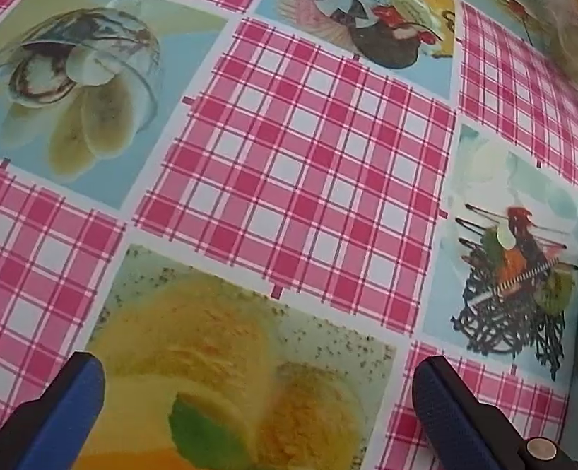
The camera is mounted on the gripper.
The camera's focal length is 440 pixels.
**From the camera's point of view, is the spot at pixel (260, 400) or the spot at pixel (376, 138) farther away?**
spot at pixel (376, 138)

**Please determine whether the spot at pixel (449, 128) is closer to the camera than the spot at pixel (167, 335). Write 1 for yes and 0 for no.**
0

**Could you estimate how far the spot at pixel (333, 32) is from the camera, in cm? Leave out the unit.**
21.2

**How far does the spot at pixel (376, 138) sit from the spot at pixel (260, 400), in cm? Leave out the unit.**
12.8

**For the log: distance between the spot at pixel (333, 32) and the spot at pixel (167, 335), in cm? Leave out the unit.**
17.1

**How far away from the viewer does the spot at pixel (420, 73) sit, in cm? Leave out the unit.**
21.9

**Between the spot at pixel (420, 73) and the spot at pixel (487, 89), how far is it, in cm? Leave out the unit.**
4.9

**distance from camera to the spot at pixel (487, 89), in cm? Leave out the unit.**
23.1

